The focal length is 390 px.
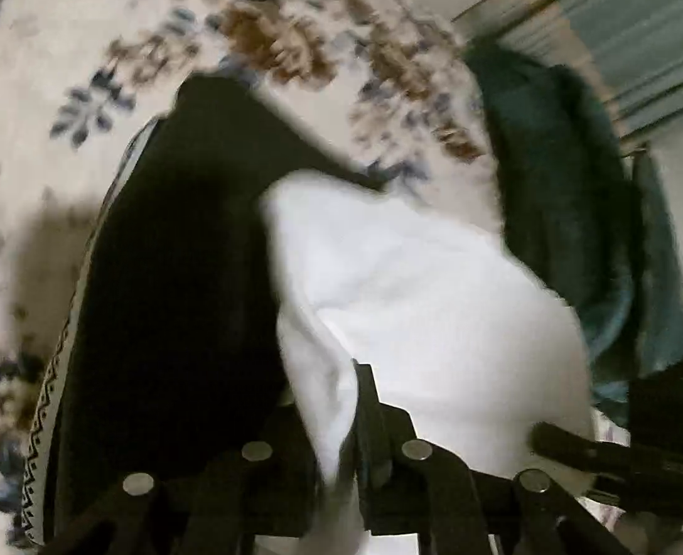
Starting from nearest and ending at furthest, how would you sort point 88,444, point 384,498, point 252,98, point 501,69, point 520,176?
point 384,498 → point 88,444 → point 252,98 → point 520,176 → point 501,69

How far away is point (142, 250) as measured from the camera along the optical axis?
12.4 centimetres

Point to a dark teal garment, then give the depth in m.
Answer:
(555, 199), 0.511 m

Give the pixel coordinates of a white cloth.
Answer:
(429, 281)

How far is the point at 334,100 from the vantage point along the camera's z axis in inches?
16.08

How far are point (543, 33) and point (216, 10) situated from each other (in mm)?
1087

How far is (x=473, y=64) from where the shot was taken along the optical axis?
0.760 meters

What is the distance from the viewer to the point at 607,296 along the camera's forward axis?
43.1 cm

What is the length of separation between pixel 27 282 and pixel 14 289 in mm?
10

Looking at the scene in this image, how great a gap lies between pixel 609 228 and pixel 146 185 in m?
0.591

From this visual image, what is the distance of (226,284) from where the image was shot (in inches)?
5.30

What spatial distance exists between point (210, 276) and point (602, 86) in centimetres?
151.3

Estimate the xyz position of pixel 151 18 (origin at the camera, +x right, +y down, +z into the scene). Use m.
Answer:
(-0.179, -0.246, 0.270)

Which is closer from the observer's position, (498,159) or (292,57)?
(292,57)

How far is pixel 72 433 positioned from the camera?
0.345 ft

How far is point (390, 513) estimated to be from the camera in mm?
70

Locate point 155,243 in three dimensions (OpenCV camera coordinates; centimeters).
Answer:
(-6.7, -1.2, 12.7)

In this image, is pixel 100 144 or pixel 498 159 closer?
pixel 100 144

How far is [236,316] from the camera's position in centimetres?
13.5
